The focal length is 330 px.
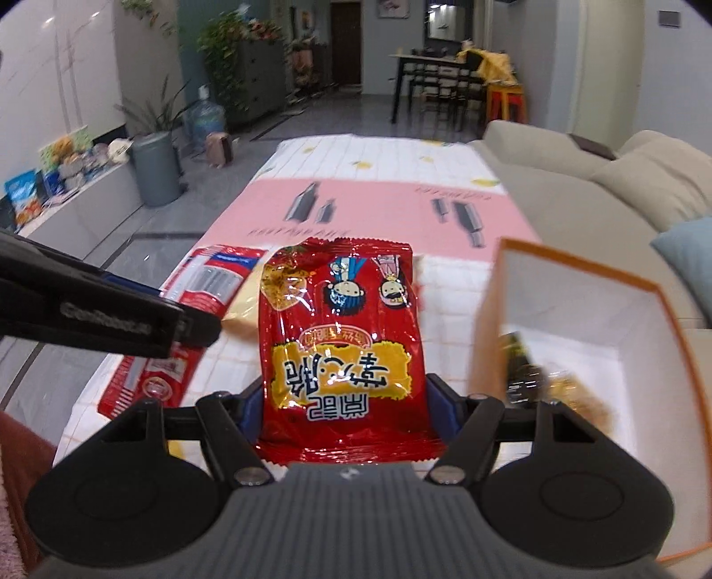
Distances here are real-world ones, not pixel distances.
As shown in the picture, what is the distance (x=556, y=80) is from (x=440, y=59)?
4.212ft

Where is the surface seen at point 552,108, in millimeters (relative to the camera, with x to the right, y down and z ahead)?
(1530, -1460, 1885)

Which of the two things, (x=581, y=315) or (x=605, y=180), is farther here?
(x=605, y=180)

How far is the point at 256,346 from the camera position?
0.353m

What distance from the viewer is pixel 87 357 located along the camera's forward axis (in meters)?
0.812

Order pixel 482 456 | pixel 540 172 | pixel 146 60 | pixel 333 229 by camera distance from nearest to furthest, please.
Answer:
1. pixel 482 456
2. pixel 333 229
3. pixel 540 172
4. pixel 146 60

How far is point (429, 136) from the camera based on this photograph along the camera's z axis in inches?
108.46

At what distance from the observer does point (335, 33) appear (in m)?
4.271

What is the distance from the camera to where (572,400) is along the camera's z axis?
0.751 feet

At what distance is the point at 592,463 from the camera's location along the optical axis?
0.051 m

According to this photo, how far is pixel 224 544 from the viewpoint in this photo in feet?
0.121

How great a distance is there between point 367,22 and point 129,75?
149.61 inches

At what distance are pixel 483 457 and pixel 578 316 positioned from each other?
0.355 metres

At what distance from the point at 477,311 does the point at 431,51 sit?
14.902 ft

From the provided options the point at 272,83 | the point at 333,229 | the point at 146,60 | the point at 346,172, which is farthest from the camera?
the point at 272,83

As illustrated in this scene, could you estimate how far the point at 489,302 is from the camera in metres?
0.283

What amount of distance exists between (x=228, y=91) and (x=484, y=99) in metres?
2.409

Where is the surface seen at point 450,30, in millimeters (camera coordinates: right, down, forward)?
(1446, -3946, 3530)

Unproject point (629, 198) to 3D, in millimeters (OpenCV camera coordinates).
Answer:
(789, -289, 671)

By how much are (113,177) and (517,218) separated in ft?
6.074

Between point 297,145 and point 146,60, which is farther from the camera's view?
point 146,60

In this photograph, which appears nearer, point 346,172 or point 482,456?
point 482,456

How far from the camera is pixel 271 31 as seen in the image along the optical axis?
9.255ft
